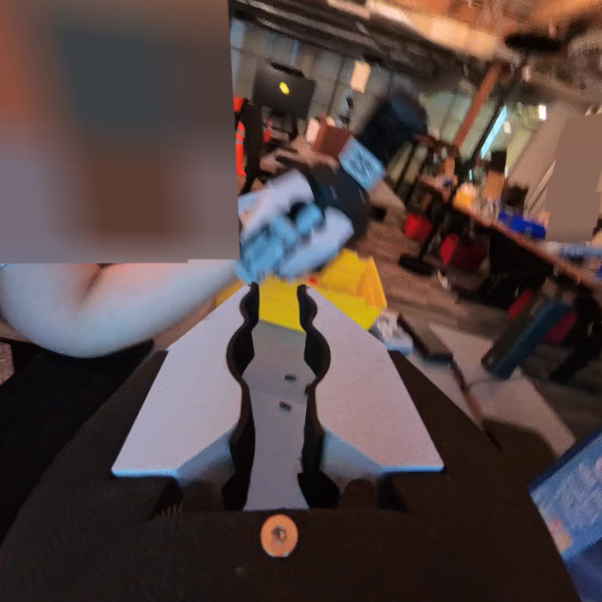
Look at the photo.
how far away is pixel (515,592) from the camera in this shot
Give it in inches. 1.8in.
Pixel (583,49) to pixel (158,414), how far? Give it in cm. 674.8cm.
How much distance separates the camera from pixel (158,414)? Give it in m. 0.072m.
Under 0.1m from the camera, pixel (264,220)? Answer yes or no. No.
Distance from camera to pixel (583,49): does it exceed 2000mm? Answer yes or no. Yes.
